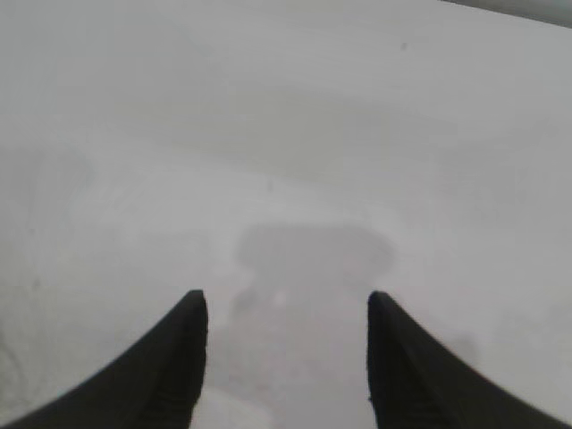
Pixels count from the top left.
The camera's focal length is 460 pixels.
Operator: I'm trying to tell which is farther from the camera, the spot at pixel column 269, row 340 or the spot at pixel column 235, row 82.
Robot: It would be the spot at pixel column 235, row 82.
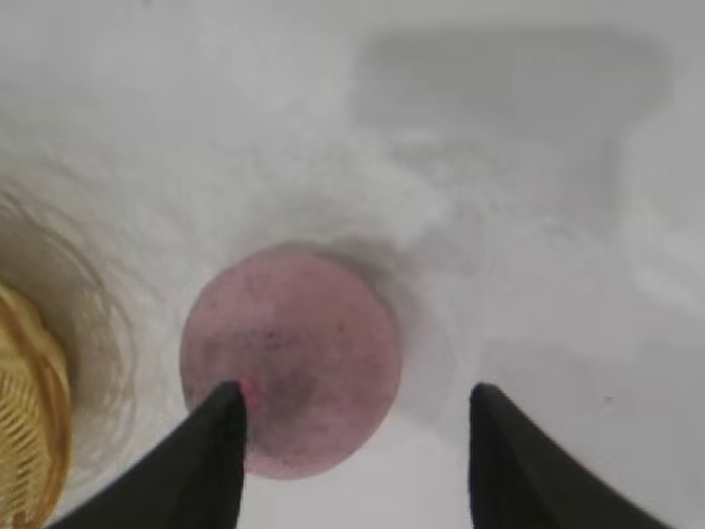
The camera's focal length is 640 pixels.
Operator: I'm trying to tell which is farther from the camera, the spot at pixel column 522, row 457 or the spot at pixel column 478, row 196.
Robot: It would be the spot at pixel column 478, row 196.
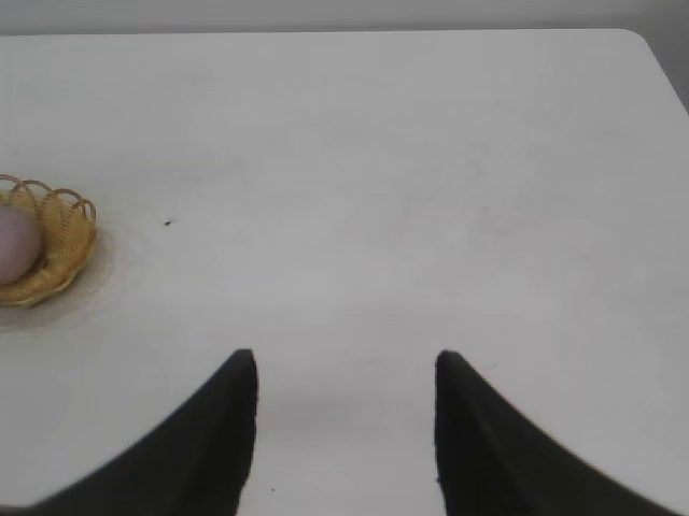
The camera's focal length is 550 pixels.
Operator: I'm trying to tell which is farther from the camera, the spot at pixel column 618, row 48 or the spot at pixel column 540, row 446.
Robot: It would be the spot at pixel column 618, row 48.
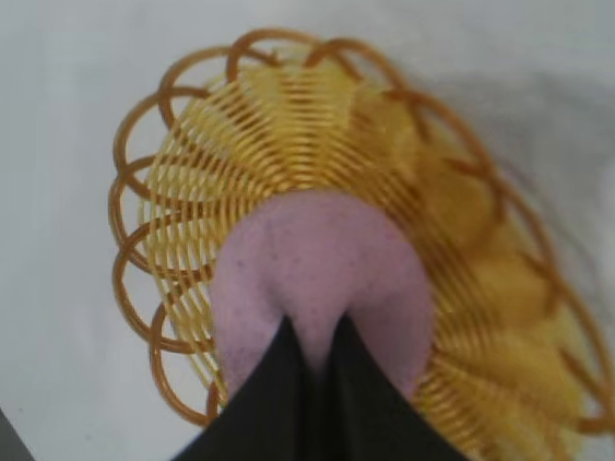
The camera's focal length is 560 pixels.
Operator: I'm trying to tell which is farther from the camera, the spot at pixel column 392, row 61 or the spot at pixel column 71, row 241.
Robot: It would be the spot at pixel column 71, row 241.
